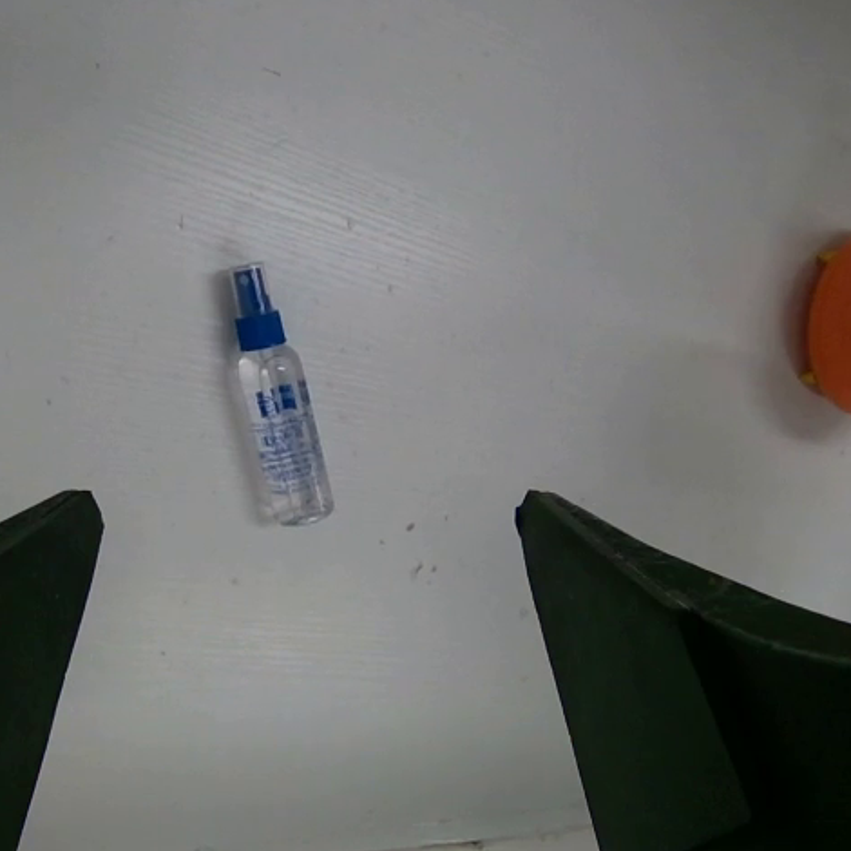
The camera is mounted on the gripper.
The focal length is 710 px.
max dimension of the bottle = 132 mm
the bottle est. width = 32 mm
